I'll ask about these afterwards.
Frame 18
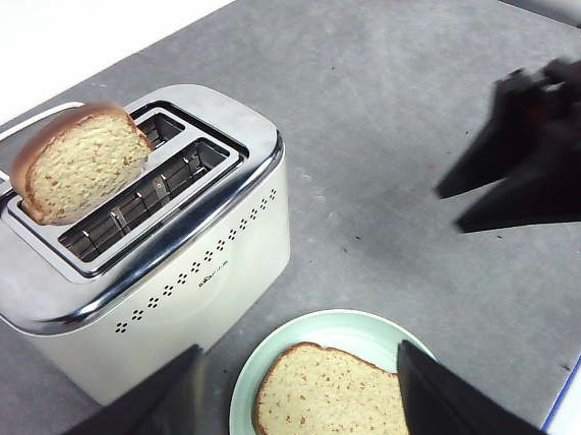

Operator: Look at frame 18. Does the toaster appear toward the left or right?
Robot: left
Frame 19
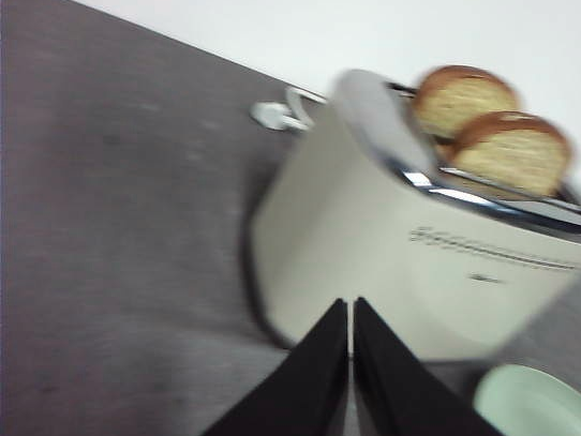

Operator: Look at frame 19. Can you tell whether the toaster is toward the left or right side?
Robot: right
